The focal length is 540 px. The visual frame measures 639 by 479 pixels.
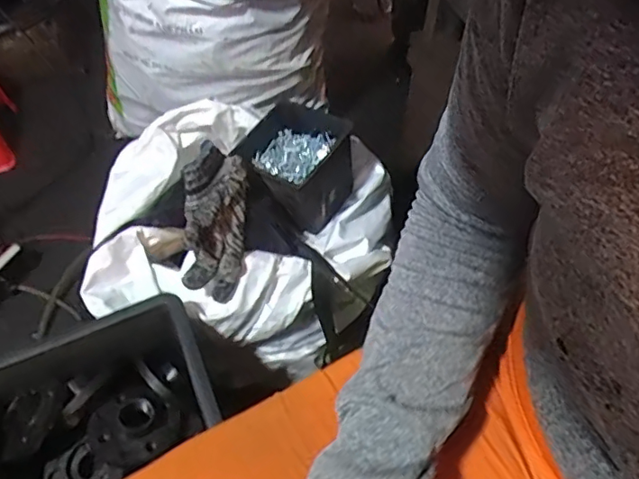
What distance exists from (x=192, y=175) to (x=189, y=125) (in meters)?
0.142

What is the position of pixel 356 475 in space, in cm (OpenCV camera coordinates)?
(2.3, 14.5, 33.2)

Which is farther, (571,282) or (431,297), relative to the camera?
(431,297)

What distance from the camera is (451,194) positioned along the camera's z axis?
379mm

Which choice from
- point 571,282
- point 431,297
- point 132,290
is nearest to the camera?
point 571,282

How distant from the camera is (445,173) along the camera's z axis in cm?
37.3

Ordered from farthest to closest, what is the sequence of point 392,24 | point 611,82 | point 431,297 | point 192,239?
point 392,24 > point 192,239 > point 431,297 > point 611,82

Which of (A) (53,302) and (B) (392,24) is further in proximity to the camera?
(B) (392,24)

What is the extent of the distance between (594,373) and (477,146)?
0.456 feet

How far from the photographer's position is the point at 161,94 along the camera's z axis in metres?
0.985

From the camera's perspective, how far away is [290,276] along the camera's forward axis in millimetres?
711

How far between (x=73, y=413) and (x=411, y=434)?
1.400 feet

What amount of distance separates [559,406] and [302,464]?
195 millimetres

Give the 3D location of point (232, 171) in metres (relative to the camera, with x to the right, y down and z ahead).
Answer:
(-0.108, -0.085, 0.677)

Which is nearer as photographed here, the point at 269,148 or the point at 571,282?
the point at 571,282

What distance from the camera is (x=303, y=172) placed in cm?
72.9

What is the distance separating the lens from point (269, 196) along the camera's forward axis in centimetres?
70.4

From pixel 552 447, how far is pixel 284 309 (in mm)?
403

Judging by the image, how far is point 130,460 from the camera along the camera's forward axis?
22.93 inches

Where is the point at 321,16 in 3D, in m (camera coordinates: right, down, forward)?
(0.003, -0.418, 1.013)

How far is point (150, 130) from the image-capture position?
0.768 metres

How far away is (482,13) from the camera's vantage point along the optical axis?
0.245 meters

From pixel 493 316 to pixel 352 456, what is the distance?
0.462ft
